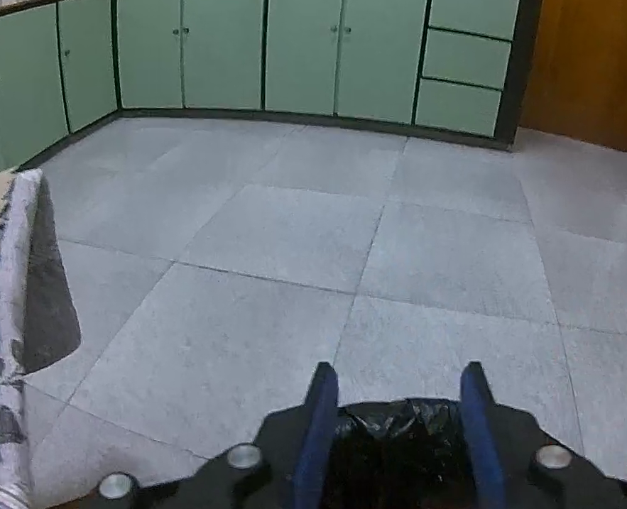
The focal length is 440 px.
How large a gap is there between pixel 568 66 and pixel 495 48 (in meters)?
0.76

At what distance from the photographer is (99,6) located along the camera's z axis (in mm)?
1839

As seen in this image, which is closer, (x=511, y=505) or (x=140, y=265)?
(x=511, y=505)

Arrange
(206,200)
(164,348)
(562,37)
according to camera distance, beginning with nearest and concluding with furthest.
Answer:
(164,348) → (206,200) → (562,37)

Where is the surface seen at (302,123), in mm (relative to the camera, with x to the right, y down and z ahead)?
(-69, -626, 2036)

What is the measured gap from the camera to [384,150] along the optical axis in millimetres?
1756

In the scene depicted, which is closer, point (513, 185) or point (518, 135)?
point (513, 185)

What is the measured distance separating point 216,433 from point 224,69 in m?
1.78

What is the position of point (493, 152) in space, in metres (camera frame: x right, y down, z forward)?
(0.785, -0.463, 1.795)

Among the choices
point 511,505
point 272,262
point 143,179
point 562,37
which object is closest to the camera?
point 511,505

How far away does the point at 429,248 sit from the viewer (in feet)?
3.80

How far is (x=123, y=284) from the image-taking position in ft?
3.43

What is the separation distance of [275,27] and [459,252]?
1.36 m

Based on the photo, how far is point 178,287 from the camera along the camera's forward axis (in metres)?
1.03

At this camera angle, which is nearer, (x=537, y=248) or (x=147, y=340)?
(x=147, y=340)

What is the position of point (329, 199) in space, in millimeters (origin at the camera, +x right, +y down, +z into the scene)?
(48, -177, 1395)

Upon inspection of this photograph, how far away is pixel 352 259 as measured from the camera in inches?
44.10

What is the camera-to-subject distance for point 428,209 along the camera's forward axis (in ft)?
4.40

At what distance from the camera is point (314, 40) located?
1.80 m

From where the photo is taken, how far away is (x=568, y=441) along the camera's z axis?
2.084 feet

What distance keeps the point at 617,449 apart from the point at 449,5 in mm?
1699

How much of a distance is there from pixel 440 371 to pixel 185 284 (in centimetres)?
63.1

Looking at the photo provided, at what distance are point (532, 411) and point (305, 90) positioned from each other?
168.5 cm
